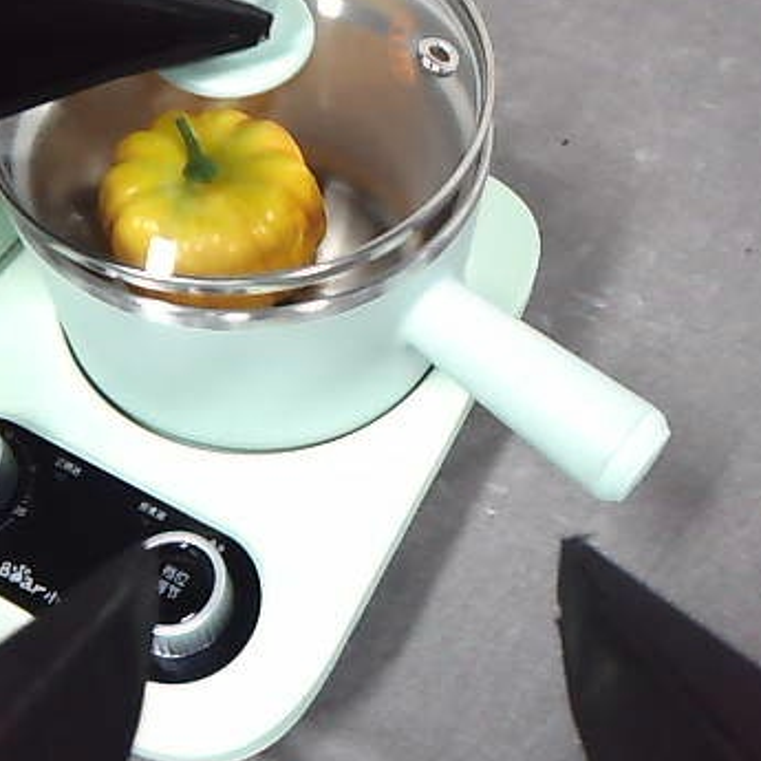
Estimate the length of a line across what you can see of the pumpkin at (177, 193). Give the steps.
Real size: about 7.8 cm
Opposite edges: (100, 193), (320, 193)
Apparent size = 320 - 100 = 220 px
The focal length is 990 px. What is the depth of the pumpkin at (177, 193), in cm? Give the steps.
Depth = focal length * real size / apparent size = 990 * 7.8 / 220 = 35.1 cm
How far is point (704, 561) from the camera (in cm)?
38.6
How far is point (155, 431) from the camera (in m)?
0.352
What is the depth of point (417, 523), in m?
0.392
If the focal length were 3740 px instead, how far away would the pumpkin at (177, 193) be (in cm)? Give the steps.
Depth = focal length * real size / apparent size = 3740 * 7.8 / 220 = 132.6 cm
